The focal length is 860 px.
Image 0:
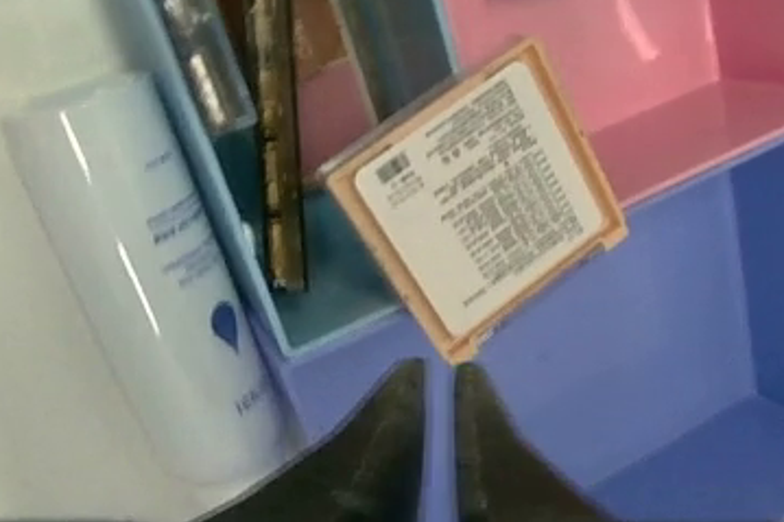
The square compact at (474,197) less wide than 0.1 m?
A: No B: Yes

B

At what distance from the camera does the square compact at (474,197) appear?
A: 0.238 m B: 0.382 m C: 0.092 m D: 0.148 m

A

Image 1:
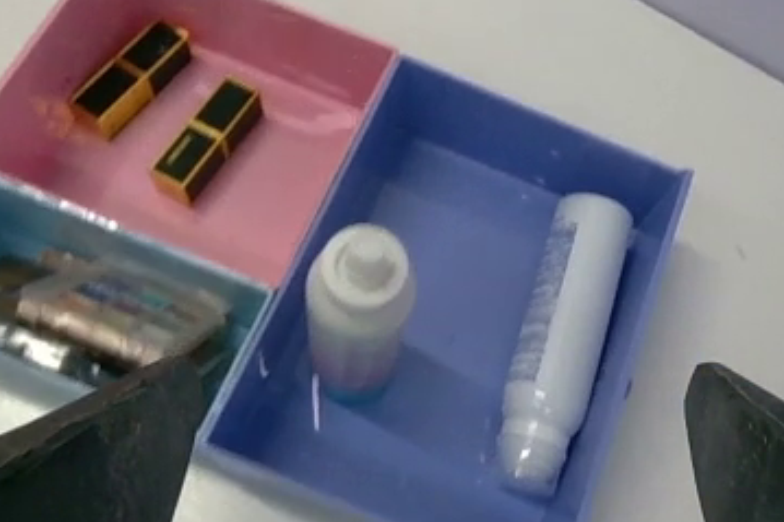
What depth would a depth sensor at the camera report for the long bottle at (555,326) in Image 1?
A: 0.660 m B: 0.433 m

B

